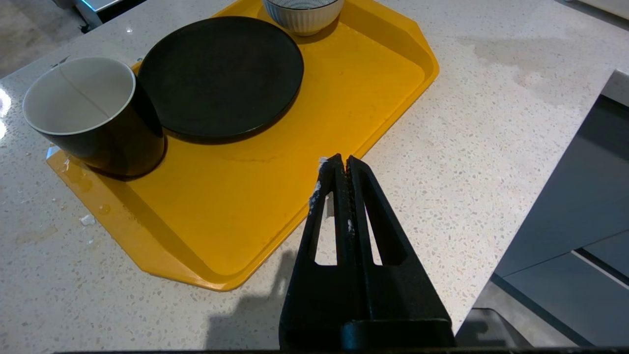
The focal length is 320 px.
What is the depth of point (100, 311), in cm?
28.4
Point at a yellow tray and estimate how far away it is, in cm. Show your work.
Location: (255, 196)
Opposite edges: (112, 237), (438, 67)
Apparent size = √((438 − 112)² + (237 − 67)²) = 368 px
Physical size ≈ 41.4 cm
Depth = focal length × physical size ÷ apparent size = 320 × 41.4 ÷ 368 = 36.0 cm
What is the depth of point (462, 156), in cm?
36.4
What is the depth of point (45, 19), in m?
1.687
